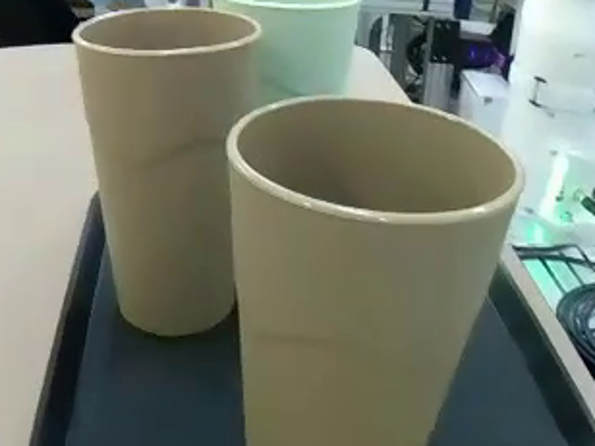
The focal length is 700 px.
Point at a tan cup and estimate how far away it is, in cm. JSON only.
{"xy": [358, 331], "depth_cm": 18.8}
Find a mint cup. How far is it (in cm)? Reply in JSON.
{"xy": [308, 16], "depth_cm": 35.0}
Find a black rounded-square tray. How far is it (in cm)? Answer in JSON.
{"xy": [140, 431], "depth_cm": 32.1}
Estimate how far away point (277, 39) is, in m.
0.355
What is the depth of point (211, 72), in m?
0.282
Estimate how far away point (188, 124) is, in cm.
29.3
